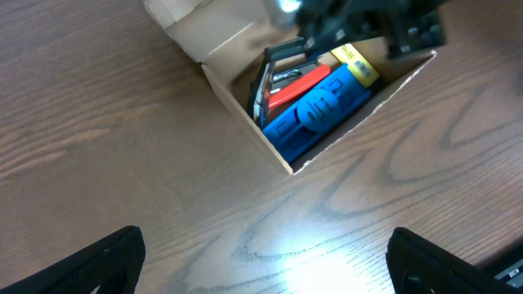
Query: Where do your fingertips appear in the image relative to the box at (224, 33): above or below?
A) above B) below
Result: B
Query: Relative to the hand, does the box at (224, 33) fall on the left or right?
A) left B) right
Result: A
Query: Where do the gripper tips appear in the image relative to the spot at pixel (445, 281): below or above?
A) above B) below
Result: A
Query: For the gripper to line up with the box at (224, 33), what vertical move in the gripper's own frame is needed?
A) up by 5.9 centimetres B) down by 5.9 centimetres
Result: A
